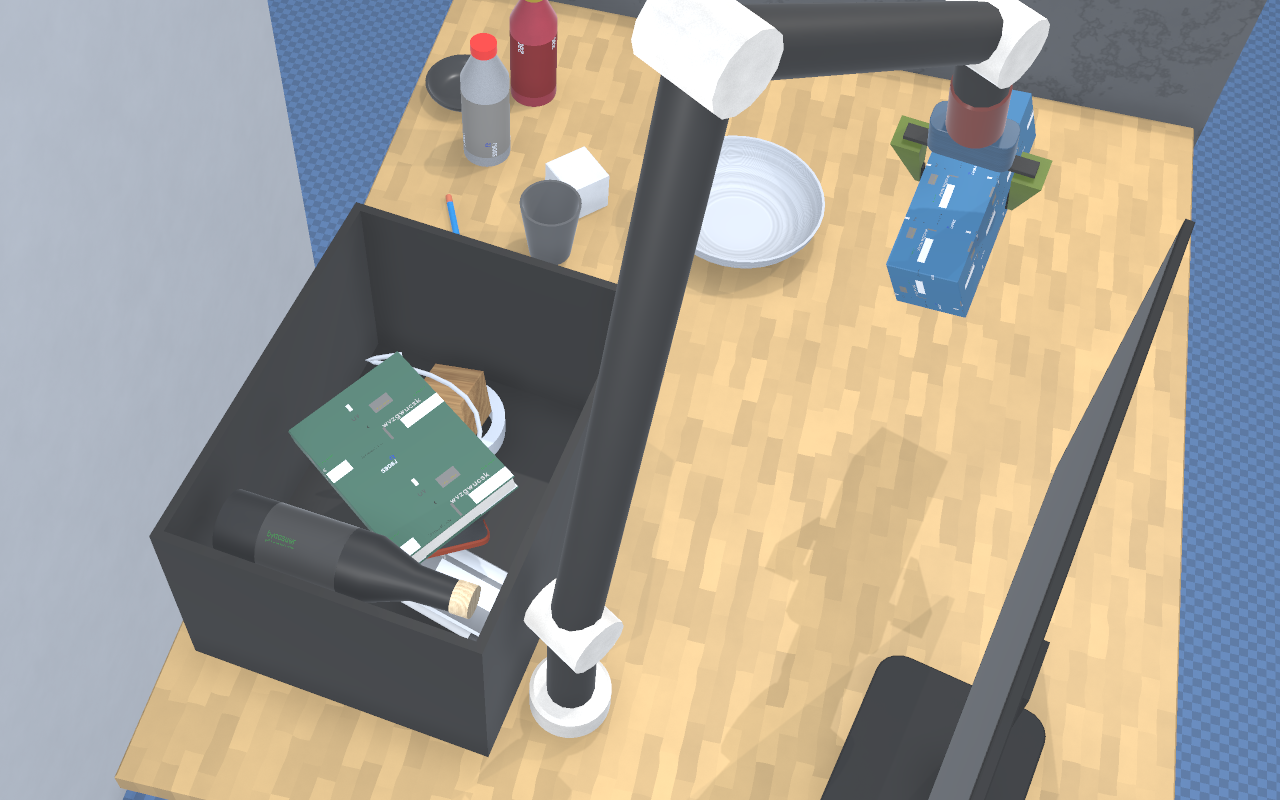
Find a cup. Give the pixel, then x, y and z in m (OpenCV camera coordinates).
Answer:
(550, 219), at (-0.102, -0.205, 1.790)

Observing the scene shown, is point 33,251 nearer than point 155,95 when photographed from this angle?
Yes

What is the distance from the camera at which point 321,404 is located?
5.223ft

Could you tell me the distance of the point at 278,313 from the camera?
8.238ft

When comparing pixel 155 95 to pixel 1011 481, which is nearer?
pixel 1011 481

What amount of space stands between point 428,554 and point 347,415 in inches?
6.33

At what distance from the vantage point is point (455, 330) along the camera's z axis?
5.360 feet

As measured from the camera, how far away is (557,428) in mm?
1656

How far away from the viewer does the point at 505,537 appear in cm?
157.9

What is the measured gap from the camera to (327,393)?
1599mm

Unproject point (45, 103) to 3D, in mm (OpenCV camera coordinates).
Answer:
(-612, -305, 1619)

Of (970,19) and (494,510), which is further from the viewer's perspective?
(494,510)

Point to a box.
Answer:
[954, 225]

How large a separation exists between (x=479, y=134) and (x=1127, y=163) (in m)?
0.790

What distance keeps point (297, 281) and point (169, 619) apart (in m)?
0.592

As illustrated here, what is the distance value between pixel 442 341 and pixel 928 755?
64.7 centimetres

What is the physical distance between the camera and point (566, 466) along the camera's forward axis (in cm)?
137.5

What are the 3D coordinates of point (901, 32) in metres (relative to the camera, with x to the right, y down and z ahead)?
(0.168, -0.237, 1.013)

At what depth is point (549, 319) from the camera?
5.122 ft
